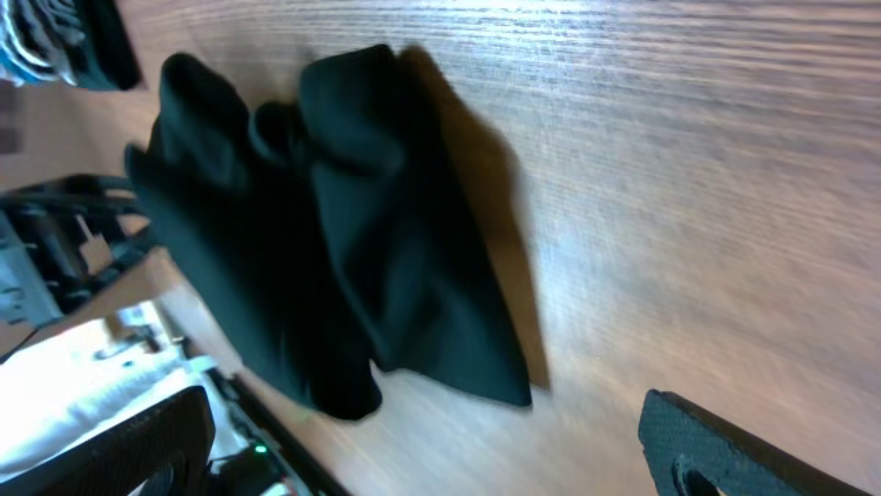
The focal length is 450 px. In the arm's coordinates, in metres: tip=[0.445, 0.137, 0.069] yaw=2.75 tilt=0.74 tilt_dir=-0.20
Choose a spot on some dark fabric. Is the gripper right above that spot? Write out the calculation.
Dark fabric: at (300, 197)
Spot straight below the gripper: (604, 254)
Error right in the picture ≈ -0.118 m
Error up in the picture ≈ -0.003 m
Picture right, in the arm's axes = (cos(yaw), sin(yaw)) = (cos(2.75), sin(2.75)) = (-0.924, 0.382)
Picture up, in the arm's axes = (-sin(yaw), cos(yaw)) = (-0.382, -0.924)
Move = error right × picture right + error up × picture up = -0.118 × (-0.924, 0.382) + (-0.003) × (-0.382, -0.924) = (0.110, -0.042) m
Target = tip + move = (0.445, 0.137) + (0.110, -0.042) = (0.555, 0.095) m
Length of the move = √(0.110² + (-0.042)²) = 0.118 m
Lined up (within 0.02 m)? 0.118 ≥ 0.02, so no
